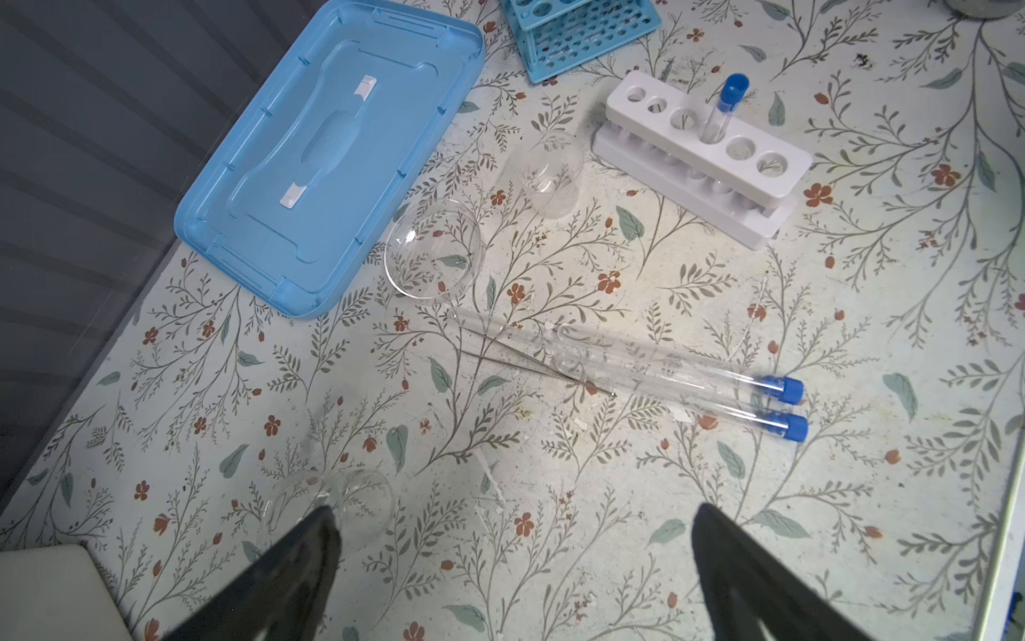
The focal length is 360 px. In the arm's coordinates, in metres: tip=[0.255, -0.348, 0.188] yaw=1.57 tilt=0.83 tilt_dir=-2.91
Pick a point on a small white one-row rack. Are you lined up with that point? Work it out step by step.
Small white one-row rack: at (699, 170)
Spot straight below the gripper: (569, 481)
Offset right in the picture ≈ 0.108 m
Offset up in the picture ≈ 0.193 m
Picture right, in the arm's axes = (cos(yaw), sin(yaw)) = (cos(1.57), sin(1.57)) = (0.001, 1.000)
Picture up, in the arm's axes = (-sin(yaw), cos(yaw)) = (-1.000, 0.001)
Move = offset right · picture right + offset up · picture up = 0.108 · (0.001, 1.000) + 0.193 · (-1.000, 0.001) = (-0.193, 0.108) m
Goal = tip + move = (0.255, -0.348) + (-0.193, 0.108) = (0.062, -0.240) m
Length of the move = √((-0.193)² + 0.108²) = 0.221 m
Lined up (within 0.02 m)? 0.221 ≥ 0.02, so no
